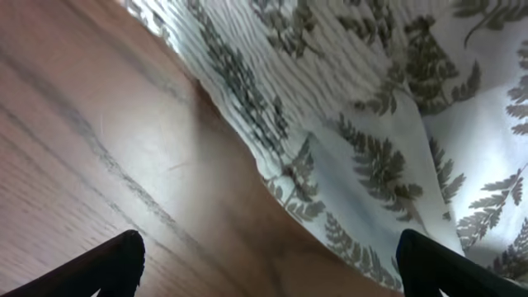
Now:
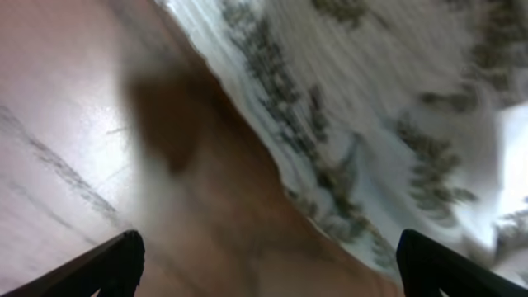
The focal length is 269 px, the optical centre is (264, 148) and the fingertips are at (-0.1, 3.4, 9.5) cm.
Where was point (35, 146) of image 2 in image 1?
[127, 180]
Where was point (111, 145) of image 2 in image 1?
[172, 177]
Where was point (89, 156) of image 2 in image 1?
[159, 185]
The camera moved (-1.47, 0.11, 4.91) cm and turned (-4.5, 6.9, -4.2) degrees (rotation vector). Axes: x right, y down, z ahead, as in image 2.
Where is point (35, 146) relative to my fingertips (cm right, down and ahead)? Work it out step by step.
Same point in image 1: (127, 180)
Lens distortion: small
With the camera's turn undone = (127, 180) rotated by (4.5, -6.9, 4.2) degrees = (83, 148)
Parallax in x = 83 − 35 = 48 px
Pixels from centre = 83 − 264 = -181 px
Depth = (focal length × move right − pixels from centre × move ahead) ÷ parallax = (269 × (-1.47) − (-181) × 4.91) ÷ 48 = (-395.43 − (-888.71)) ÷ 48 = 493.28 ÷ 48 = 10.3 cm
Right of the camera = (x − centre x) × depth ÷ focal length = (35 − 264) × 10.3 ÷ 269 = -8.8 cm
Down from the camera = (y − centre y) × depth ÷ focal length = (146 − 148) × 10.3 ÷ 269 = -0.1 cm
Offset = (right, down, depth) − fingertips = (-8.8, -0.1, 10.3) − (-0.1, 3.4, 9.5) = (-8.7, -3.5, 0.8) cm
Would the fingertips close on that exact spot? no
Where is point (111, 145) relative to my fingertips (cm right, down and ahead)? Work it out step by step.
Same point in image 1: (172, 177)
Lens distortion: small
With the camera's turn undone = (172, 177) rotated by (4.5, -6.9, 4.2) degrees = (133, 148)
Parallax in x = 133 − 111 = 22 px
Pixels from centre = 133 − 264 = -131 px
Depth = (focal length × move right − pixels from centre × move ahead) ÷ parallax = (269 × (-1.47) − (-131) × 4.91) ÷ 22 = (-395.43 − (-643.21)) ÷ 22 = 247.78 ÷ 22 = 11.3 cm
Right of the camera = (x − centre x) × depth ÷ focal length = (111 − 264) × 11.3 ÷ 269 = -6.4 cm
Down from the camera = (y − centre y) × depth ÷ focal length = (145 − 148) × 11.3 ÷ 269 = -0.1 cm
Offset = (right, down, depth) − fingertips = (-6.4, -0.1, 11.3) − (-0.1, 3.4, 9.5) = (-6.3, -3.5, 1.8) cm
Would the fingertips close on that exact spot? no
